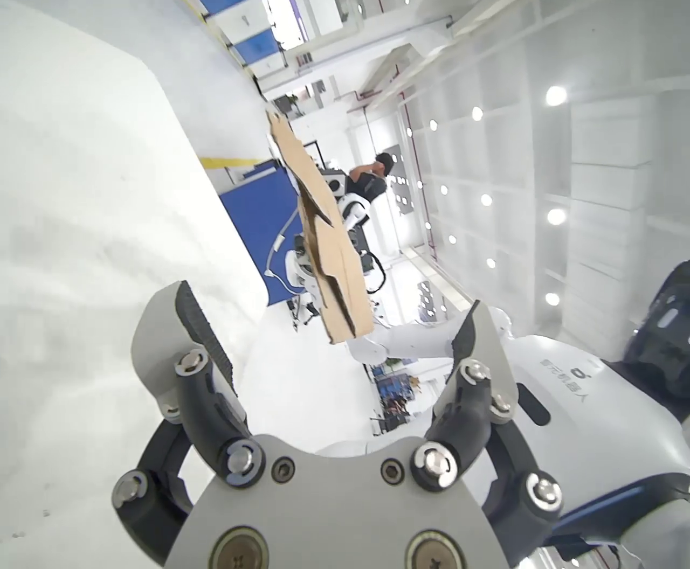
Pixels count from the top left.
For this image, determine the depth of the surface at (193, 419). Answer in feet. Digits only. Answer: 0.2
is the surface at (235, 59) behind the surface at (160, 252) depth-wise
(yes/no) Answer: yes
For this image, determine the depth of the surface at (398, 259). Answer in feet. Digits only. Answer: 24.2
